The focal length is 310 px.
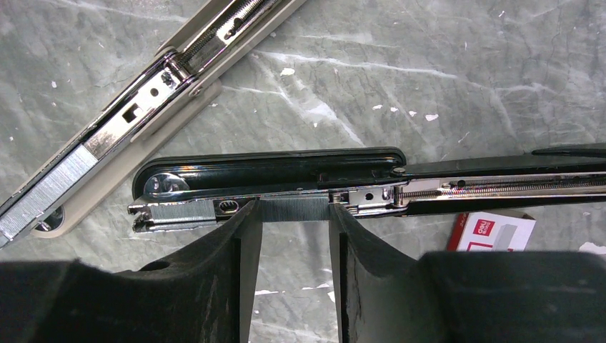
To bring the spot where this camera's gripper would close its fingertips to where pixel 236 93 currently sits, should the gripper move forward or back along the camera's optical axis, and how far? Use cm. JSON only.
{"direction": "forward", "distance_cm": 2.1}

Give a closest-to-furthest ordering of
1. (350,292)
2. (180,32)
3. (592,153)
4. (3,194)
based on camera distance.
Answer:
(350,292) → (180,32) → (592,153) → (3,194)

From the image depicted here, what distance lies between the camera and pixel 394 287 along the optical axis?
4.6cm

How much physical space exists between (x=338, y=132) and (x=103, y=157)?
12.2 cm

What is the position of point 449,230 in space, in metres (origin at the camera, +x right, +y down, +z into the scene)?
(0.086, 0.037, 0.190)

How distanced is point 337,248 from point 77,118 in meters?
0.169

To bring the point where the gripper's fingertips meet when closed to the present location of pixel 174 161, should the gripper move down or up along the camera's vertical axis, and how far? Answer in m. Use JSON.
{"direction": "up", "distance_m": 0.024}

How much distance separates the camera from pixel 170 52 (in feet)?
0.464

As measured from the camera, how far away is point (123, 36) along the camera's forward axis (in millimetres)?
163

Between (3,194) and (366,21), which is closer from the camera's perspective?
(366,21)

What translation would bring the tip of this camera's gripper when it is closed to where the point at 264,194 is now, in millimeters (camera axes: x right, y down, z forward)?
(-16, -6, 4)

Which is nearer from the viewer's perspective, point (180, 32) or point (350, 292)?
point (350, 292)

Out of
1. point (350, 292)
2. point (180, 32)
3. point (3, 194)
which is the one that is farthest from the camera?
point (3, 194)

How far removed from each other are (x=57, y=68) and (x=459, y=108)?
22.2 cm

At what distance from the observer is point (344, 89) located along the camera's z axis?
0.168 metres

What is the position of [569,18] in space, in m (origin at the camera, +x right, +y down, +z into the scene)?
(0.132, -0.077, 0.156)

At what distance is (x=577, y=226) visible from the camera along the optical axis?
0.616 ft

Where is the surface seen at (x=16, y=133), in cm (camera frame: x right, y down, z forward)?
(-17.1, -2.1, 17.9)

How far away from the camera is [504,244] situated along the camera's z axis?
0.180 metres

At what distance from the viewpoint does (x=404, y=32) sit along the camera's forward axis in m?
0.159

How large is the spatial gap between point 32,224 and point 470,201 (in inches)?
9.02

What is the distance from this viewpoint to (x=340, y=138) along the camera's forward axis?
0.176 m

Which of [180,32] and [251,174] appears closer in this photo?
[180,32]

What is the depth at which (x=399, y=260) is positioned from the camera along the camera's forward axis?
2.91 inches

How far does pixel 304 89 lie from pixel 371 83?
1.43 inches

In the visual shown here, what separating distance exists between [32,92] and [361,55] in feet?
0.604

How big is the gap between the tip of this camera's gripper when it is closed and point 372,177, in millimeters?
43
